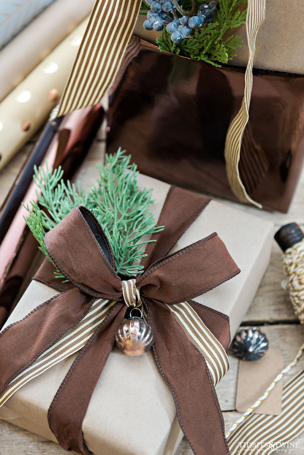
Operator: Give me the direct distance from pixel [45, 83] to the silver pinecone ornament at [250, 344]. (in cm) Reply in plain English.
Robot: The distance is about 32.9 cm.
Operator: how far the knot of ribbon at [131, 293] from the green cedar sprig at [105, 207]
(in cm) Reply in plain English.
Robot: It comes to 8.9 cm.
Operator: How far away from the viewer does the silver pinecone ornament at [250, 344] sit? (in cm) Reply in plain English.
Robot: It's about 55.1 cm away.
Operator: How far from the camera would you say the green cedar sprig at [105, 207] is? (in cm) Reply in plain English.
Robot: 55.0 cm or so.
